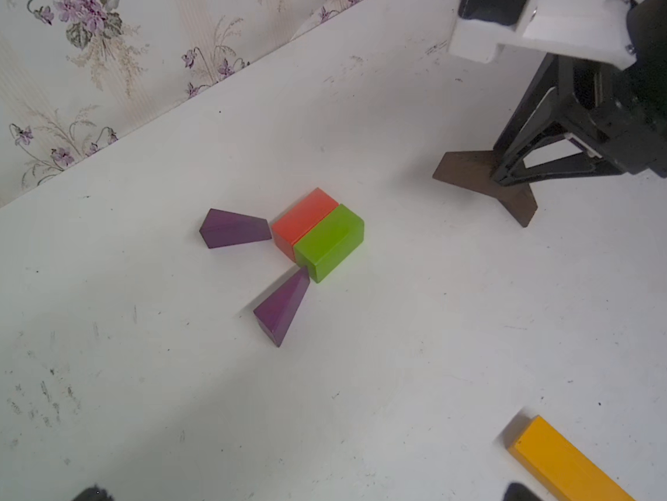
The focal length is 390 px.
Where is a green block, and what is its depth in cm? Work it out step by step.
Location: (336, 235)
Edge pixels: (305, 265), (357, 216)
Size in pixels = √((357 − 305)² + (265 − 216)²) = 71 px
True size ≈ 6.3 cm
Distance from the camera = focal length × true size / size in pixels = 390 × 6.3 / 71 = 34.6 cm
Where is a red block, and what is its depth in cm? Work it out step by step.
Location: (313, 208)
Edge pixels: (279, 248), (323, 192)
Size in pixels = √((323 − 279)² + (248 − 192)²) = 71 px
True size ≈ 6.4 cm
Distance from the camera = focal length × true size / size in pixels = 390 × 6.4 / 71 = 35.2 cm
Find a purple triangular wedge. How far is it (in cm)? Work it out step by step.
Location: (227, 228)
Edge pixels: (200, 230), (266, 220)
Size in pixels = √((266 − 200)² + (230 − 220)²) = 67 px
True size ≈ 6.2 cm
Distance from the camera = focal length × true size / size in pixels = 390 × 6.2 / 67 = 36.1 cm
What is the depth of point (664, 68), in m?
0.192
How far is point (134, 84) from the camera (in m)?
0.485
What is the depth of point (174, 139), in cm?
46.9
